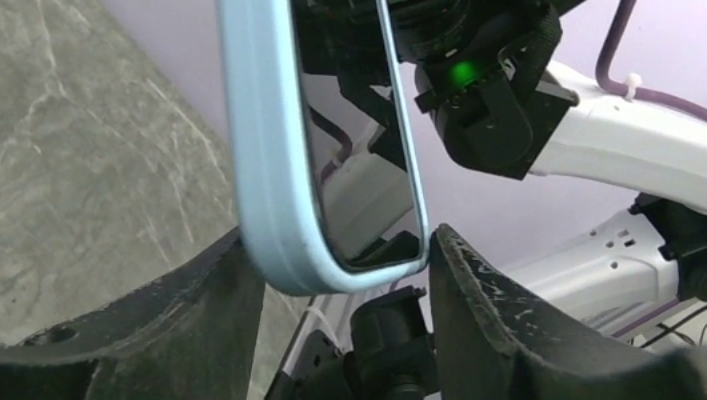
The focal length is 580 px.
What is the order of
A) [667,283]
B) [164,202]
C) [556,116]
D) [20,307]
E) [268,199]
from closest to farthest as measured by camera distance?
[268,199] → [556,116] → [20,307] → [667,283] → [164,202]

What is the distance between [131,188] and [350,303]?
30.7cm

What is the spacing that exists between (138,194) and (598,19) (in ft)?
1.772

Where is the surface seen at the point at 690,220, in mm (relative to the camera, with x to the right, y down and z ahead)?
(244, 15, 409)

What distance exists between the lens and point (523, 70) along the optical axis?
0.922 ft

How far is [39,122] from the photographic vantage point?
19.14 inches

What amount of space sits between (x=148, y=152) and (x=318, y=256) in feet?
1.785

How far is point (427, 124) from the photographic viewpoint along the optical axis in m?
0.706

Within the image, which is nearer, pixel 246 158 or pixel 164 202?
pixel 246 158

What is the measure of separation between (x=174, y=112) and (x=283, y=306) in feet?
0.840

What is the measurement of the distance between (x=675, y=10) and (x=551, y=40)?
0.492 metres

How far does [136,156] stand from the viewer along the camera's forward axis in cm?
56.5

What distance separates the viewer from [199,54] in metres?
0.722

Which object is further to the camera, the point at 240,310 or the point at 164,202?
the point at 164,202

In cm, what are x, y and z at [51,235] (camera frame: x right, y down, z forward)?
(-22.1, 2.5, 42.8)

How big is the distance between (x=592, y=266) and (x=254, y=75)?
1.323ft

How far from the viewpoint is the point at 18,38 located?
1.733 feet

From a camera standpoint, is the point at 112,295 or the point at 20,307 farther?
the point at 112,295

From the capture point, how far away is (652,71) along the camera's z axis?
2.227 feet

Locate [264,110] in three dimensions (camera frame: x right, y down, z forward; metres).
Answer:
(-0.012, -0.013, 0.081)

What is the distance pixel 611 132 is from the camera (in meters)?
0.327

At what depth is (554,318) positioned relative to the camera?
0.281ft

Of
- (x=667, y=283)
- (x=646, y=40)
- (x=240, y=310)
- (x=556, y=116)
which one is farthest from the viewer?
(x=646, y=40)
